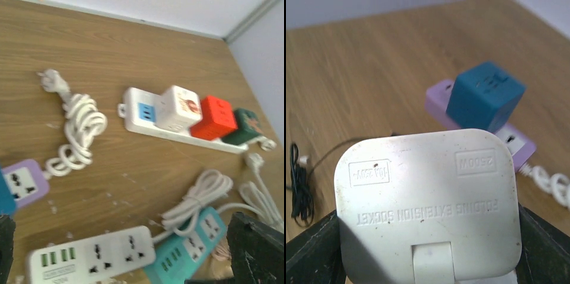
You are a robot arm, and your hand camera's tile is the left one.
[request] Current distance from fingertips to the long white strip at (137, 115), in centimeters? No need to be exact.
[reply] approx 32 cm
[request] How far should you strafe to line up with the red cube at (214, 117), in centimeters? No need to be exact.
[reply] From here, 17 cm right.
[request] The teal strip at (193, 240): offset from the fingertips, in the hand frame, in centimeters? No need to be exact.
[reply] Should be 11 cm right, 21 cm down and 18 cm forward.
